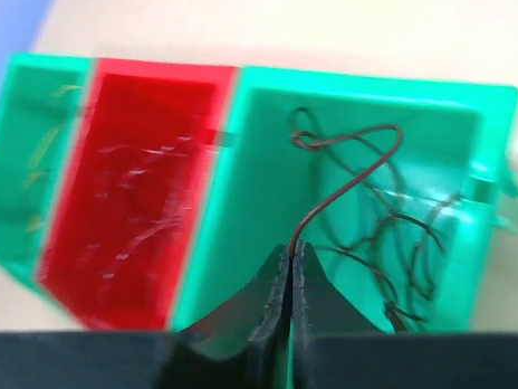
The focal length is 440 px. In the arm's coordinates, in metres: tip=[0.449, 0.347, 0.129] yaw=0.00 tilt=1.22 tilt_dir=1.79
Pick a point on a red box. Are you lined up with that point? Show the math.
Red box: pixel (137, 179)
Going straight down, the gripper lands at: (395, 276)
Offset right in the picture ≈ -0.173 m
Offset up in the picture ≈ 0.076 m
Picture right, in the arm's axes = (cos(yaw), sin(yaw)) = (cos(0.00), sin(0.00)) = (1.000, 0.000)
Picture up, in the arm's axes = (-sin(yaw), cos(yaw)) = (0.000, 1.000)
Move = offset right * picture right + offset up * picture up = -0.173 * (1.000, 0.000) + 0.076 * (0.000, 1.000) = (-0.173, 0.076) m
New position = tip + move = (0.449, 0.347) + (-0.173, 0.076) = (0.276, 0.423) m
Distance to move = sqrt((-0.173)^2 + 0.076^2) = 0.189 m
Lined up (within 0.02 m)? 0.189 >= 0.02, so no
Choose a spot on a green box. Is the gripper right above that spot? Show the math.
Green box: pixel (36, 115)
Going straight down, the gripper lands at: (395, 276)
Offset right in the picture ≈ -0.279 m
Offset up in the picture ≈ 0.143 m
Picture right, in the arm's axes = (cos(yaw), sin(yaw)) = (cos(0.00), sin(0.00)) = (1.000, 0.000)
Picture up, in the arm's axes = (-sin(yaw), cos(yaw)) = (0.000, 1.000)
Move = offset right * picture right + offset up * picture up = -0.279 * (1.000, 0.000) + 0.143 * (0.000, 1.000) = (-0.279, 0.143) m
New position = tip + move = (0.449, 0.347) + (-0.279, 0.143) = (0.170, 0.490) m
Distance to move = sqrt((-0.279)^2 + 0.143^2) = 0.314 m
Lined up (within 0.02 m)? 0.314 >= 0.02, so no
